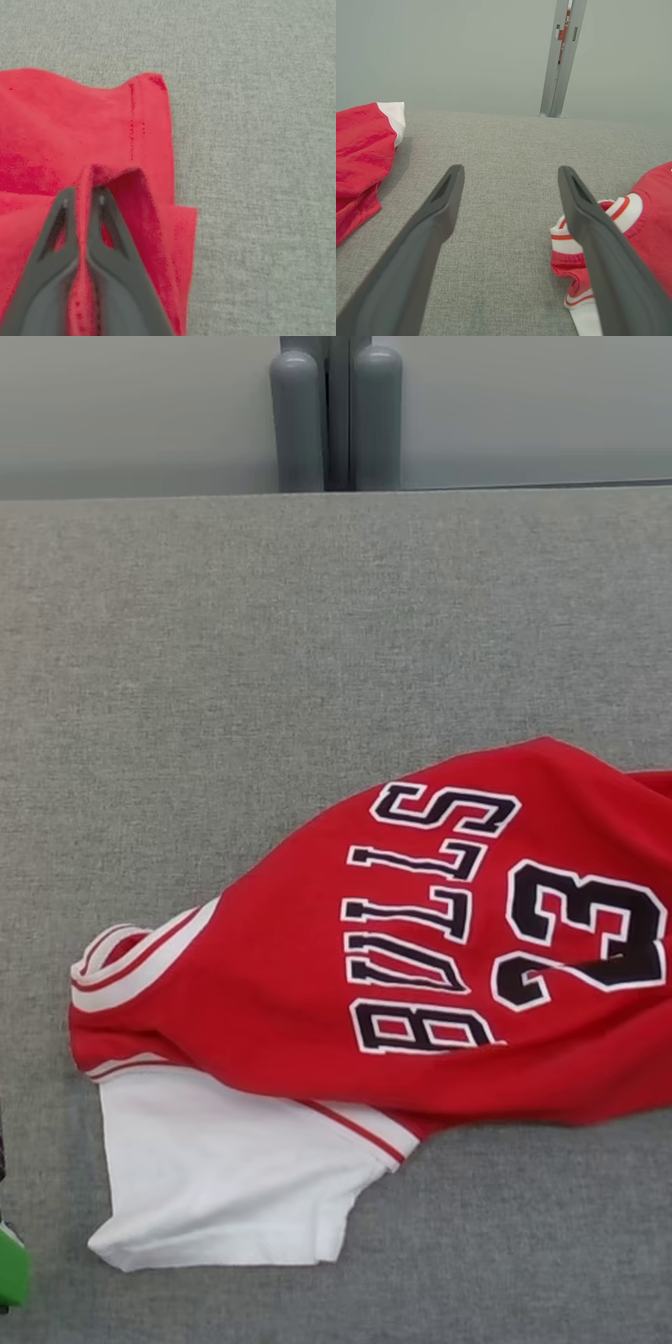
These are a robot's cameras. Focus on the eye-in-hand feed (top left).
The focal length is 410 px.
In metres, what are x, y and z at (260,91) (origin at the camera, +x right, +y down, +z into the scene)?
(0.045, -0.039, 0.221)

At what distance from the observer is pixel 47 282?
0.07 m

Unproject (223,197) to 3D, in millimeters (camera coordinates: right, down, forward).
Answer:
(22, 12, 175)

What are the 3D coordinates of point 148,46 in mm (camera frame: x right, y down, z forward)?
(-12, -70, 240)

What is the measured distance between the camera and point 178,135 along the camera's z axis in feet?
0.64

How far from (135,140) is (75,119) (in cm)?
2.8

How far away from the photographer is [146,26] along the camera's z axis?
0.840 feet

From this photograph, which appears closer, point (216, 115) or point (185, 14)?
point (216, 115)

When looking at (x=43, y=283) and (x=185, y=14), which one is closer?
(x=43, y=283)

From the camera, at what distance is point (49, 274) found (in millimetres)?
73

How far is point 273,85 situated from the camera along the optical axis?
22.6 centimetres

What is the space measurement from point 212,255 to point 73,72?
0.401ft

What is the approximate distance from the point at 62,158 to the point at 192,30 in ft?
0.46

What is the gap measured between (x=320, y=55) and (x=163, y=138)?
0.12 meters

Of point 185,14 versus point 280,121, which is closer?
point 280,121

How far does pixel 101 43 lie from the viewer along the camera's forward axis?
23.9 cm

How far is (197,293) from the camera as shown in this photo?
5.82 inches

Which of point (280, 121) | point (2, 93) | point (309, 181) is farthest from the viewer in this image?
point (280, 121)

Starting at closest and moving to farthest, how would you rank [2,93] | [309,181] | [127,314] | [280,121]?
1. [127,314]
2. [2,93]
3. [309,181]
4. [280,121]

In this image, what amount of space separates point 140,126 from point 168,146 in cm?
1.5

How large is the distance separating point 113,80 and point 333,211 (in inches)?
4.59

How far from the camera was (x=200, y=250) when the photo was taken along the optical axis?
158 millimetres

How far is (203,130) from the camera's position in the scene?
7.78 inches
